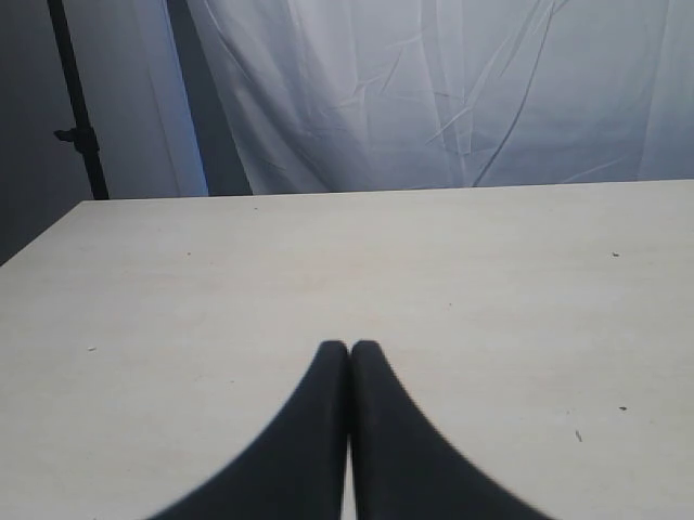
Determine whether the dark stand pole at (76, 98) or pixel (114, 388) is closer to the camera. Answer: Pixel (114, 388)
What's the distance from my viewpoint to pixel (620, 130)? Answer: Roughly 78.7 cm
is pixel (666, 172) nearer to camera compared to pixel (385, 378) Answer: No
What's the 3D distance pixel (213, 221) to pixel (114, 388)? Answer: Roughly 28.2 cm
